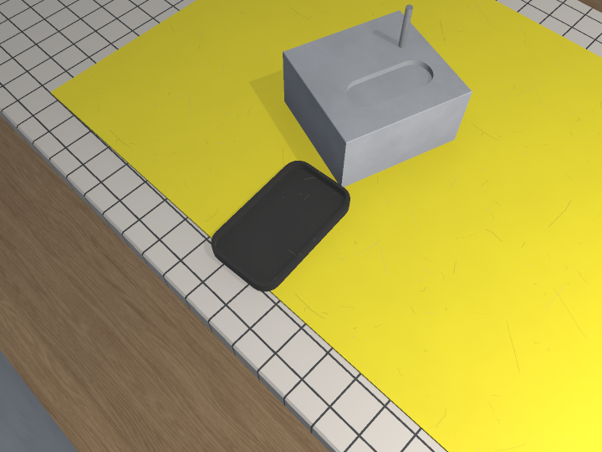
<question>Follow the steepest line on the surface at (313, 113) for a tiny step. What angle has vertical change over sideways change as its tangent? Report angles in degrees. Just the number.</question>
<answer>90</answer>
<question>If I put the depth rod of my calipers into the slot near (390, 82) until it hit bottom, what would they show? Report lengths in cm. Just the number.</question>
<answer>0.6</answer>
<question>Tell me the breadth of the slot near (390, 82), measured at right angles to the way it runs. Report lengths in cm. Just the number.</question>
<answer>3.2</answer>
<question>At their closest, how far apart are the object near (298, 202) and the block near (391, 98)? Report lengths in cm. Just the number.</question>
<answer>0.4</answer>
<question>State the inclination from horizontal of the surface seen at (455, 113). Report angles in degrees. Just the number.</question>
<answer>90</answer>
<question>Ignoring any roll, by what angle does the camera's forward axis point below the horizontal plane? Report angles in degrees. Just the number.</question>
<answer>60</answer>
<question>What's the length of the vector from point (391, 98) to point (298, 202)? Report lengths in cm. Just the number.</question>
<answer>11.8</answer>
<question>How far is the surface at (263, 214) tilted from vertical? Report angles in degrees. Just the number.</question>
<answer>90</answer>
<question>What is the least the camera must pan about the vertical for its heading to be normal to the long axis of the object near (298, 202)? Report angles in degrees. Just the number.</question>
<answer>50</answer>
